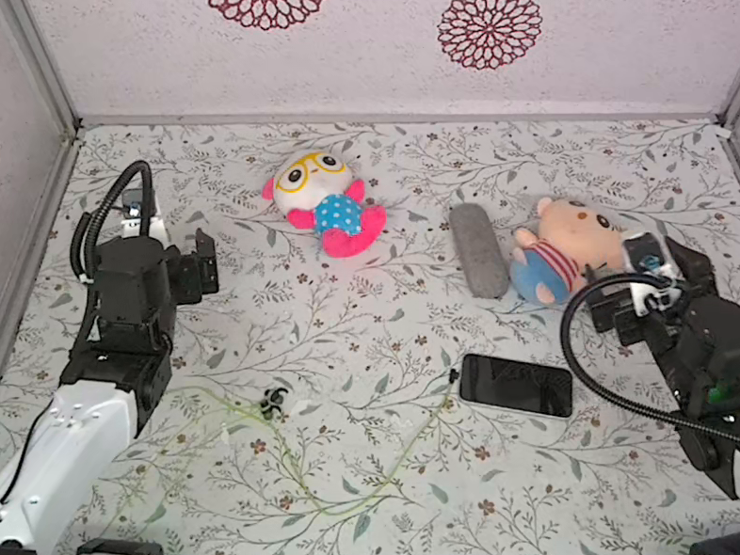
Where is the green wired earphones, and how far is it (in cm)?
(271, 405), 89.8 cm
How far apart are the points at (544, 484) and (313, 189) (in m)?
0.51
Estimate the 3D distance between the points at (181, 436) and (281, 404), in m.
0.13
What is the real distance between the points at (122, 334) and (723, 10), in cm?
101.3
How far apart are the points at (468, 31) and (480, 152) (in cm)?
20.4
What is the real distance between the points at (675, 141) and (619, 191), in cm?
16.7
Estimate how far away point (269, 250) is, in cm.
106.7
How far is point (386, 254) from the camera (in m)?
1.06
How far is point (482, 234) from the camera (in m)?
1.04
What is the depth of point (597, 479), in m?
0.85
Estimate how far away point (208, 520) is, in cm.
82.1
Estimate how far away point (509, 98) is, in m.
1.27
